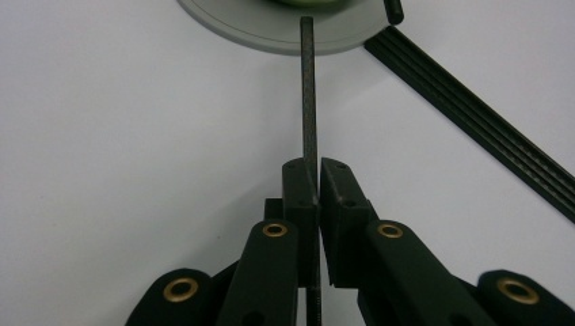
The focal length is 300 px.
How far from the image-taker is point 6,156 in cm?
12.3

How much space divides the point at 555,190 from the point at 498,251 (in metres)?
0.050

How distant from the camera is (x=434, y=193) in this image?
14.1 centimetres

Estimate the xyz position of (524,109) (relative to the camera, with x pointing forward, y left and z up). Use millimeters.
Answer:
(174, -141, 32)

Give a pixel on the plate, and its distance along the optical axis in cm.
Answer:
(271,31), 16.9 cm

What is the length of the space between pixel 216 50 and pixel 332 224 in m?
0.126

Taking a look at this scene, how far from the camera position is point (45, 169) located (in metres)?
0.123

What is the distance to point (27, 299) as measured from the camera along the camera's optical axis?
102 millimetres

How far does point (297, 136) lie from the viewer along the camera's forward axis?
14.5 cm

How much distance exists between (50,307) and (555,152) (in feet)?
0.806

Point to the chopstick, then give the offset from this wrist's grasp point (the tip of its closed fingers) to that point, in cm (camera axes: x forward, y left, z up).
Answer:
[308,102], offset (-0.3, 0.2, 3.0)

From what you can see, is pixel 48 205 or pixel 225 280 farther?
pixel 48 205

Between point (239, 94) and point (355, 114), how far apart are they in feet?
0.203

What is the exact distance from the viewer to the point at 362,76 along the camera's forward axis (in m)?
0.168

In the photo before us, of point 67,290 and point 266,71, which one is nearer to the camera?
point 67,290

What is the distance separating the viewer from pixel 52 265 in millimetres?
108

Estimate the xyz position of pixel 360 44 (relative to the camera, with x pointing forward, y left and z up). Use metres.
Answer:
(0.178, -0.044, 0.072)

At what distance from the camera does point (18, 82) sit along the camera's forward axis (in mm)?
140
